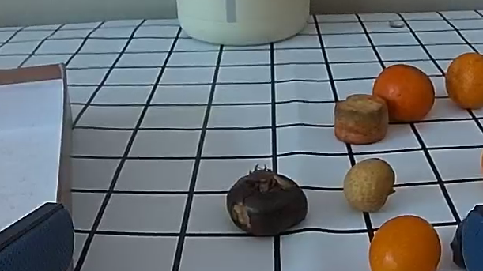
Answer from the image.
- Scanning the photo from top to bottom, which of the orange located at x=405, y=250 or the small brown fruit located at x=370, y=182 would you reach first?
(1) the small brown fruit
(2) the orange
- (1) the small brown fruit
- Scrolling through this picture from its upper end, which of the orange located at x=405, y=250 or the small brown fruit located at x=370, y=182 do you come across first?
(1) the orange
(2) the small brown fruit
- (2) the small brown fruit
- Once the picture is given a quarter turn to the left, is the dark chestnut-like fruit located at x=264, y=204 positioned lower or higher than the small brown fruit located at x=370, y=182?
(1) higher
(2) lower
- (2) lower
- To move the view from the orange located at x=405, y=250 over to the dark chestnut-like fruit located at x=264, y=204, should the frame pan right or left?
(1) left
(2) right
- (1) left
